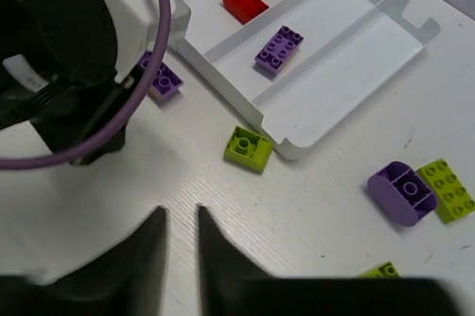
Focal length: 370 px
<question>If you extend the line from the purple brick near [281, 48] through the green lego near [456, 203] beyond the green lego near [456, 203], does it keep heading right or left horizontally?
A) left
B) right</question>
<answer>B)</answer>
<question>A person stands across from the camera looking straight at it. To that person, is the green lego near [456, 203] on the left or right side of the purple brick near [281, 48]?
A) left
B) right</question>
<answer>A)</answer>
<question>If the photo is rotated 90 degrees clockwise, which ends up farther left: the purple brick near [281, 48] or the green lego near [456, 203]?
A) the purple brick
B) the green lego</question>
<answer>B)</answer>
